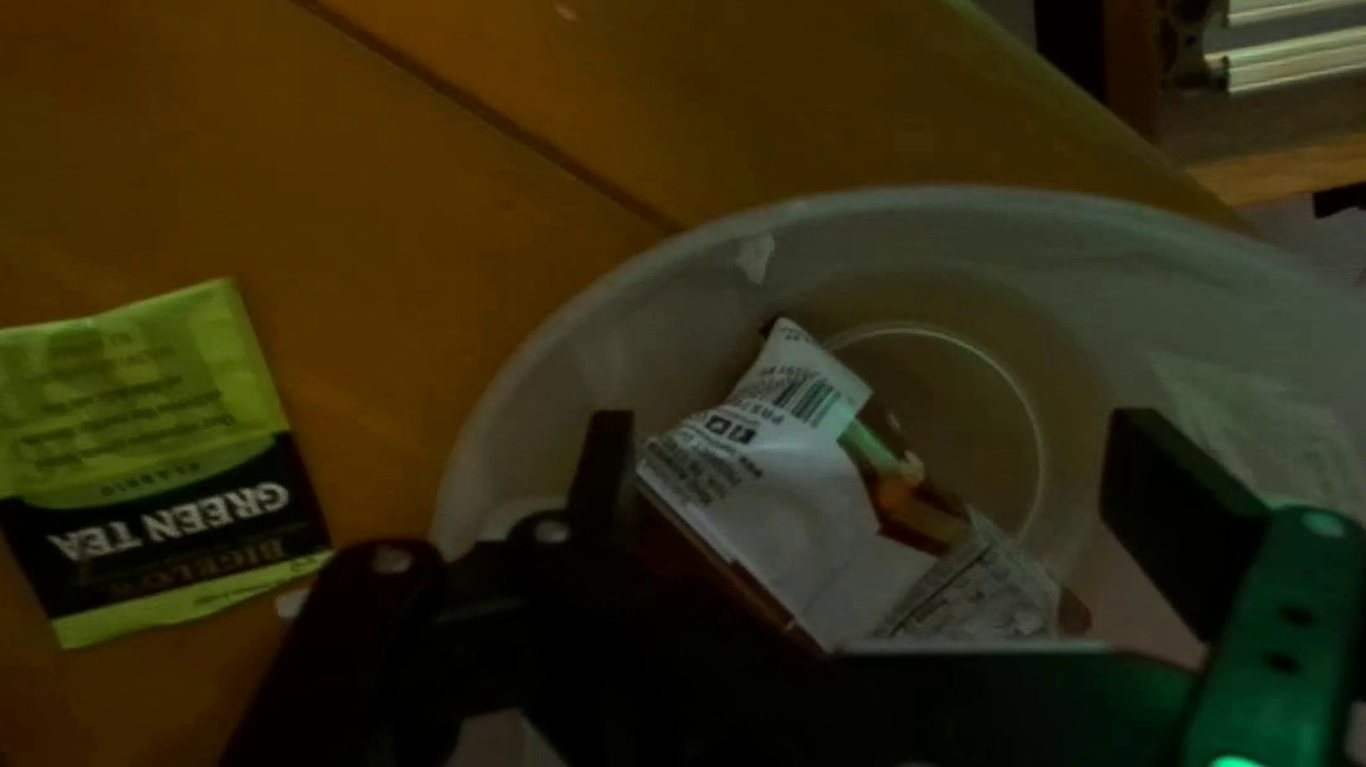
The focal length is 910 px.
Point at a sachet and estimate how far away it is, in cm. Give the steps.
Pixel: (138, 469)
Endpoints: (75, 318), (188, 620)
Size in the image = sqrt((188 - 75)^2 + (620 - 318)^2) = 322 px
Actual size ≈ 7.6 cm
Depth = focal length * actual size / size in the image = 910 * 7.6 / 322 = 21.5 cm
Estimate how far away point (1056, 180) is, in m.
0.234
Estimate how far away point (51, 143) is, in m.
0.191
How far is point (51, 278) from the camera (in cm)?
19.7
